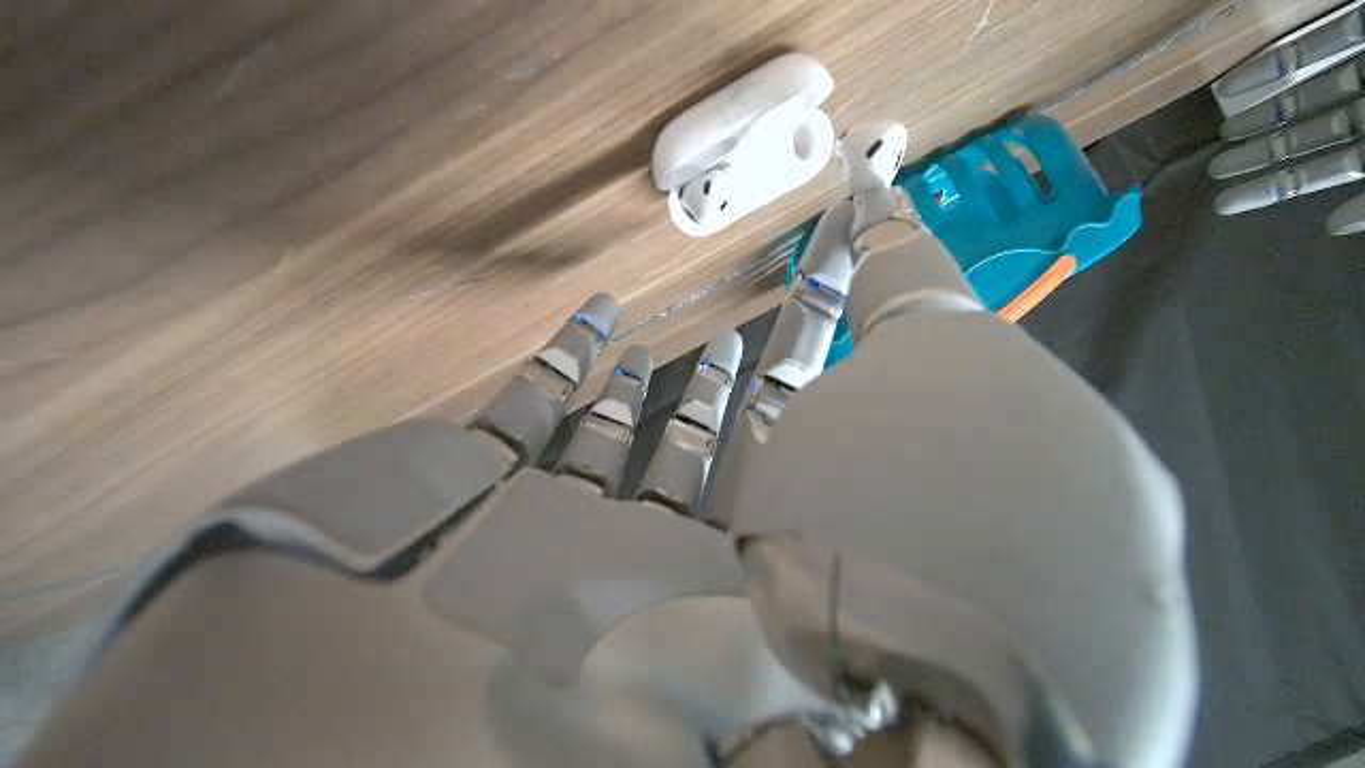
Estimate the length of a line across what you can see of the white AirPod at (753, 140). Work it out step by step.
Real size ≈ 5.4 cm
Opposite edges: (664, 190), (820, 103)
Size in pixels = √((820 − 664)² + (190 − 103)²) = 179 px
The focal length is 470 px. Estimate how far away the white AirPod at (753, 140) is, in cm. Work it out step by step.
Distance from the camera = focal length × real size ÷ size in pixels = 470 × 5.4 ÷ 179 = 14.2 cm
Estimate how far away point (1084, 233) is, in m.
0.280
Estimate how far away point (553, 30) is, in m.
0.102
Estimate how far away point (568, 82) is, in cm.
11.7
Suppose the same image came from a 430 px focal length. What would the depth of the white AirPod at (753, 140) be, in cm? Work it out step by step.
Distance from the camera = focal length × real size ÷ size in pixels = 430 × 5.4 ÷ 179 = 13.0 cm
